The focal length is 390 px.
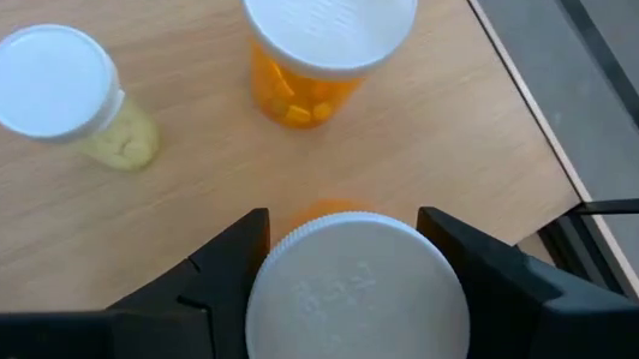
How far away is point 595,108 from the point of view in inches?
38.74

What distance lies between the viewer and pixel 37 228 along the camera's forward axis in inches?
5.38

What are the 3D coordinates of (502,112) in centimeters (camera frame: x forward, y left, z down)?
(17.4, -8.2, -3.0)

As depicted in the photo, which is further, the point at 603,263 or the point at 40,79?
the point at 603,263

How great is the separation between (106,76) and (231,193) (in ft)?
0.229

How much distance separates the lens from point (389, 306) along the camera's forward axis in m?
0.092

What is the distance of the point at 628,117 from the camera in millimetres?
1006

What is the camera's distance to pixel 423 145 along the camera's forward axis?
0.539ft

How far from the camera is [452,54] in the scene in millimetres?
173

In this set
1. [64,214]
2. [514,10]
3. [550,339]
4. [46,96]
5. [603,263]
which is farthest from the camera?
[514,10]

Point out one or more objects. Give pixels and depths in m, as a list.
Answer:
- pale bottle [60,93]: 0.084 m
- white-capped amber bottle [358,299]: 0.092 m

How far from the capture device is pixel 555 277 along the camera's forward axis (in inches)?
2.77

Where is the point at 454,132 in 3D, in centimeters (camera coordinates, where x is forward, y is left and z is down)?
(16.8, -5.8, -2.0)

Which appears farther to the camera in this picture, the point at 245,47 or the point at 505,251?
the point at 245,47

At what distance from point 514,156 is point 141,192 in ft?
0.506

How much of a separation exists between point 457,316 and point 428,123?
0.094 metres

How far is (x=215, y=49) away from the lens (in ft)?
0.508

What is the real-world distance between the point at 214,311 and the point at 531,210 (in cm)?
15.2
